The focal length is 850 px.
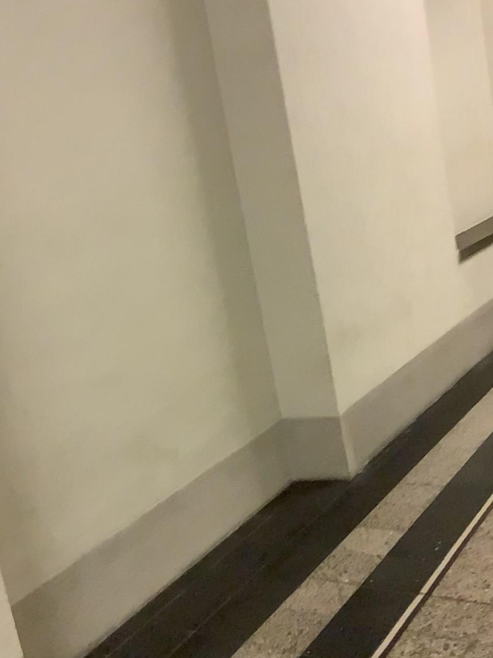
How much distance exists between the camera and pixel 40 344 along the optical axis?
2.66 meters

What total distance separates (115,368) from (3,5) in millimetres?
1226

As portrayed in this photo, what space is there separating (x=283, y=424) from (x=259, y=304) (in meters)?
0.54

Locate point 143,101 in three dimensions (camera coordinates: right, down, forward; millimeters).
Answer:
(-383, -848, 3148)

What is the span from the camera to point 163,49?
327 centimetres

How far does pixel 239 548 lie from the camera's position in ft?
10.8

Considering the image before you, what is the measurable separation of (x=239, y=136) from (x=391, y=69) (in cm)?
131

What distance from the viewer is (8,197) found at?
2579 millimetres

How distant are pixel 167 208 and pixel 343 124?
3.67 feet

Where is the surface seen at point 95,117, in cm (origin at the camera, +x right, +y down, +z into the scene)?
(-52, -73, 292)

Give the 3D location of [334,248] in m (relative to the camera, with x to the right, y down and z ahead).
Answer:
(0.39, -0.36, 3.78)

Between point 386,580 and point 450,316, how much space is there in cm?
235

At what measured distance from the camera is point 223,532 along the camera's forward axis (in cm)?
343

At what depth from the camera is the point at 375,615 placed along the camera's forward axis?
2626mm

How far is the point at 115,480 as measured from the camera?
9.62 feet

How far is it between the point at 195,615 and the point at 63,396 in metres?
0.85

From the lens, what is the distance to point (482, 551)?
2893 mm

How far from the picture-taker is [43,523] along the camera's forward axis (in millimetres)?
2656
